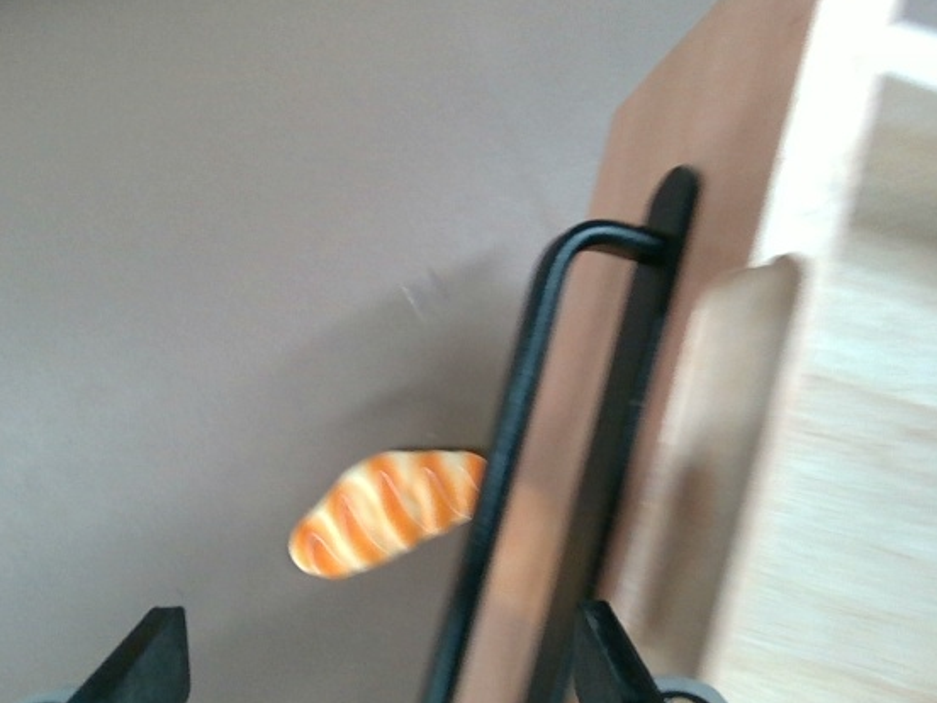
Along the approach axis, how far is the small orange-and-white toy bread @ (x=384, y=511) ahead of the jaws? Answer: 0.225 m
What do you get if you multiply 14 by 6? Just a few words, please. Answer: Eighty-four
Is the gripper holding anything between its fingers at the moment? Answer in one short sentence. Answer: No, its fingers are open and nothing is gripped between them.
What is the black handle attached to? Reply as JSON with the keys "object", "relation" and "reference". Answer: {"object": "black handle", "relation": "on", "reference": "brownish front panel"}
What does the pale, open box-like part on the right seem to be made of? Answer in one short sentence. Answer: It seems to be made of light-coloured wood.
